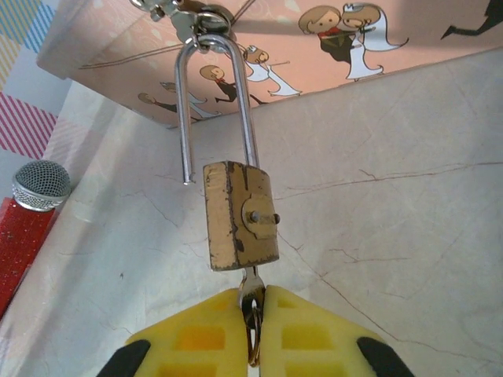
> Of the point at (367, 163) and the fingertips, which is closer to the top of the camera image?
the point at (367, 163)
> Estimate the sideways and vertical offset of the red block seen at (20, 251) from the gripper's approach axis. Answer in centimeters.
25.0 left, then 13.5 down
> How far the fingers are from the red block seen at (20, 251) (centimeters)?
34.8
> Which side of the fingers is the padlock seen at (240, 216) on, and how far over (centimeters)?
0.3 left
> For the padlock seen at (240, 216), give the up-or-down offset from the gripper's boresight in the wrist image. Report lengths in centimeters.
3.3 up
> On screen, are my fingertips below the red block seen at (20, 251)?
yes
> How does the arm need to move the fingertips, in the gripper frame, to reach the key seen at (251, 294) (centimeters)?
0.1 left, then 1.0 up, then 0.5 back
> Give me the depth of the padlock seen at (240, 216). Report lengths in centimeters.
7.7
